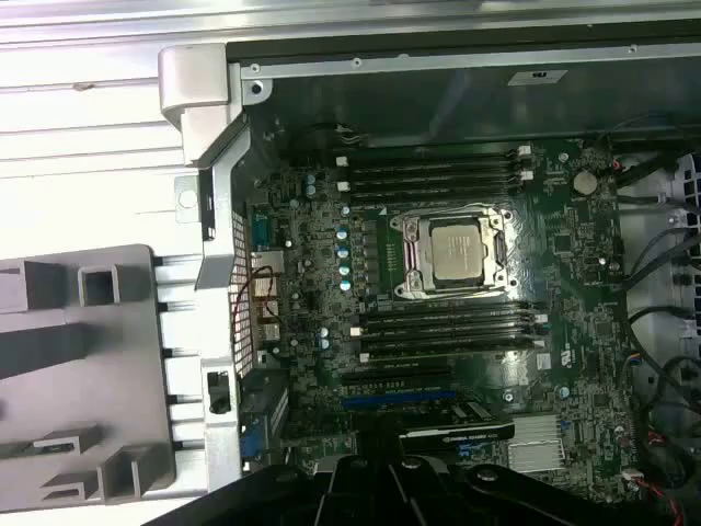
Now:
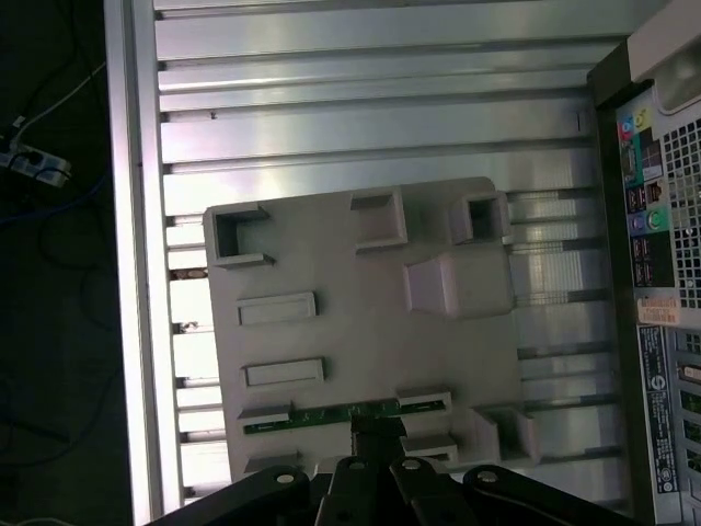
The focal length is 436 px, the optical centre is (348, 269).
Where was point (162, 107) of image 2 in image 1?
out of view
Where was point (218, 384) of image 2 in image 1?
out of view
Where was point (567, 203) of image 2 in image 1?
hidden
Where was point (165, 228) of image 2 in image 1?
out of view
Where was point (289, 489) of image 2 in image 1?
on the gripper
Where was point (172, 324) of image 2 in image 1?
out of view
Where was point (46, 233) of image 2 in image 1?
out of view
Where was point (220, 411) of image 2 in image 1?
out of view
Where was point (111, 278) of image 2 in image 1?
hidden
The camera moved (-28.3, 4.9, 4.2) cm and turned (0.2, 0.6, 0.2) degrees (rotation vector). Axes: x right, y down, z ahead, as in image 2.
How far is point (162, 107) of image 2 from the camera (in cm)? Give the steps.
In image 1: out of view, so can't triangulate
Depth ≈ 32.6 cm
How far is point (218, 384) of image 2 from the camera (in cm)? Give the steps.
In image 1: out of view, so can't triangulate
Depth ≈ 32.0 cm
